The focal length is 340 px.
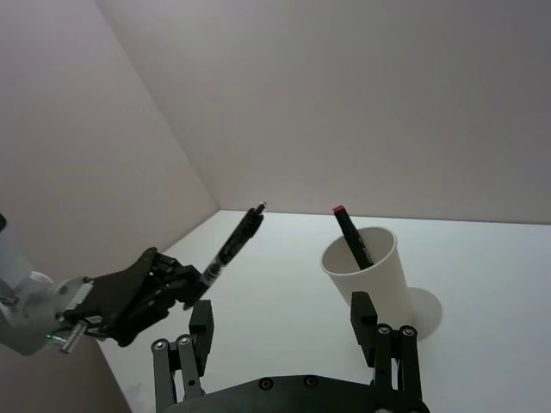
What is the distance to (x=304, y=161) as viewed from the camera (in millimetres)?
701

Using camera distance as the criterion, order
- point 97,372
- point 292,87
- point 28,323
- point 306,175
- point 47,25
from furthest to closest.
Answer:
1. point 97,372
2. point 47,25
3. point 306,175
4. point 292,87
5. point 28,323

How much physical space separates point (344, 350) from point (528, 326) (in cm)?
19.3

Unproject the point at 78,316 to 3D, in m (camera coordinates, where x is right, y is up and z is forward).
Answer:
(-0.183, -0.103, 0.316)

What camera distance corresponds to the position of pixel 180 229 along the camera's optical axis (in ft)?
3.344

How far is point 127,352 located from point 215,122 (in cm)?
53.9

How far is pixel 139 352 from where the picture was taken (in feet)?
2.052

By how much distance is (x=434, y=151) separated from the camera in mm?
489

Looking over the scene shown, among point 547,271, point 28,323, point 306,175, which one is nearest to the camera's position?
point 28,323

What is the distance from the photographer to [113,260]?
2.971ft

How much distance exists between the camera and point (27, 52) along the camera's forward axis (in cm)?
76.1

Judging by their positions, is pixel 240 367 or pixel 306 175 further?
pixel 306 175

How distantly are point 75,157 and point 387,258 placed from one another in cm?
80.0

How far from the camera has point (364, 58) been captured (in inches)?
18.78

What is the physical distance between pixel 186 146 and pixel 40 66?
15.62 inches

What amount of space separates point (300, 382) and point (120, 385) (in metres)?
0.583

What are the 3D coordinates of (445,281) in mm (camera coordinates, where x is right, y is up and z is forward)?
(222, -96, 433)

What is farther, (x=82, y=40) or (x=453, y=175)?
(x=82, y=40)

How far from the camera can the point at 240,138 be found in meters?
0.799

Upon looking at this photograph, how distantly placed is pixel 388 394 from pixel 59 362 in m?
0.941

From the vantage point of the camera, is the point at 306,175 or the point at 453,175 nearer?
the point at 453,175

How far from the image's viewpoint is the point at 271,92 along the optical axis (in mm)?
644

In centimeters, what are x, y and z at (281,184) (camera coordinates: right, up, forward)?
(2.1, 5.3, 80.1)
